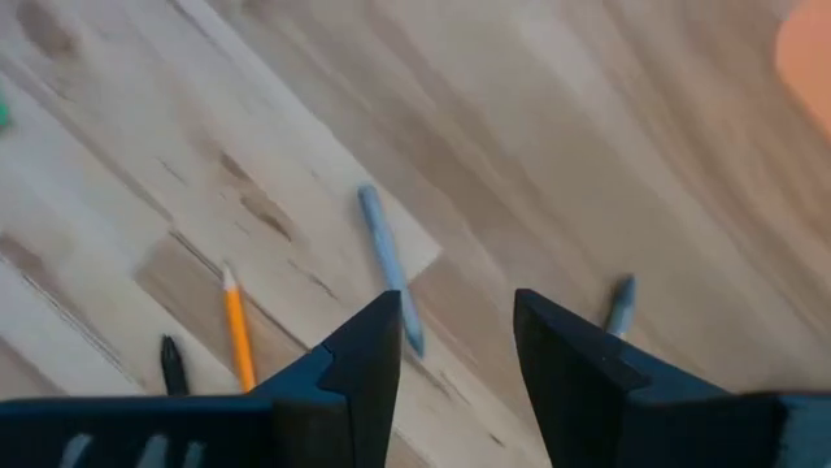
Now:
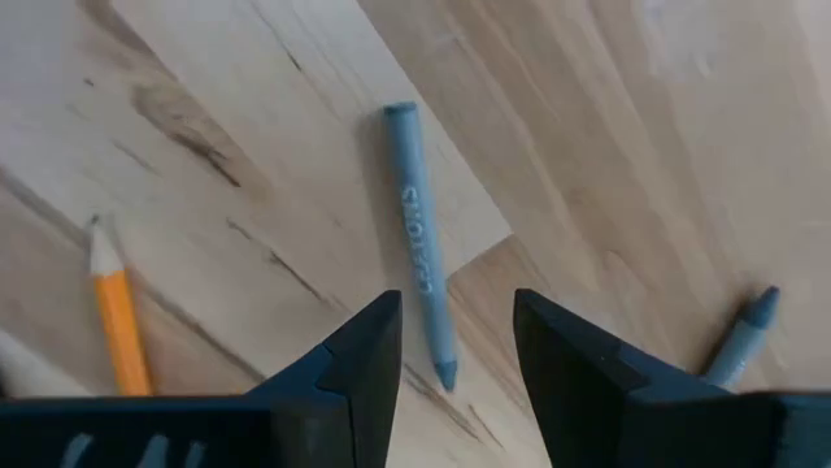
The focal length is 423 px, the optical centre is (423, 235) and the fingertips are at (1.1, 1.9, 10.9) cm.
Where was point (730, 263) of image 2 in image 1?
[599, 265]
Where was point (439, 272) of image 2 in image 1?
[399, 280]
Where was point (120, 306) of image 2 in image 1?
[236, 310]
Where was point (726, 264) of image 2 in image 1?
[597, 266]
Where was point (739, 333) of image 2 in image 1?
[617, 311]
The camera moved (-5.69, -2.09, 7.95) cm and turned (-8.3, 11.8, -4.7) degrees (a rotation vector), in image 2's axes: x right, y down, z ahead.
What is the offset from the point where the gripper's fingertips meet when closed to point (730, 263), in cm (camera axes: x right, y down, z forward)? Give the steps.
Match in image 1: (599, 265)
Lens distortion: small
With the camera's turn undone = (599, 265) rotated by (8.3, -11.8, 4.7) degrees = (503, 214)
Shift in x = 503 - 730 = -227 px
Pixels from centre = 503 - 423 = 80 px
Depth = (focal length * move right - pixels from centre * move ahead) / shift = (423 * (-5.69) - 80 * 7.95) / (-227) = (-2406.87 - 636) / (-227) = -3042.87 / (-227) = 13.4 cm
Right of the camera = (x - centre x) * depth / focal length = (730 - 423) * 13.4 / 423 = 9.7 cm
Down from the camera = (y - centre y) * depth / focal length = (263 - 235) * 13.4 / 423 = 0.9 cm
From the fingertips = (right, down, depth) - fingertips = (9.7, 0.9, 13.4) - (1.1, 1.9, 10.9) = (8.6, -1.0, 2.5) cm
Between the fingers? no
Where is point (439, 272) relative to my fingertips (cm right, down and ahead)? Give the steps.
Match in image 1: (399, 280)
Lens distortion: small
With the camera's turn undone = (399, 280) rotated by (8.3, -11.8, 4.7) degrees = (308, 213)
Shift in x = 308 - 439 = -131 px
Pixels from centre = 308 - 423 = -115 px
Depth = (focal length * move right - pixels from centre * move ahead) / shift = (423 * (-5.69) - (-115) * 7.95) / (-131) = (-2406.87 - (-914.25)) / (-131) = -1492.62 / (-131) = 11.4 cm
Right of the camera = (x - centre x) * depth / focal length = (439 - 423) * 11.4 / 423 = 0.4 cm
Down from the camera = (y - centre y) * depth / focal length = (272 - 235) * 11.4 / 423 = 1.0 cm
From the fingertips = (right, down, depth) - fingertips = (0.4, 1.0, 11.4) - (1.1, 1.9, 10.9) = (-0.7, -0.9, 0.5) cm
Between the fingers? maybe
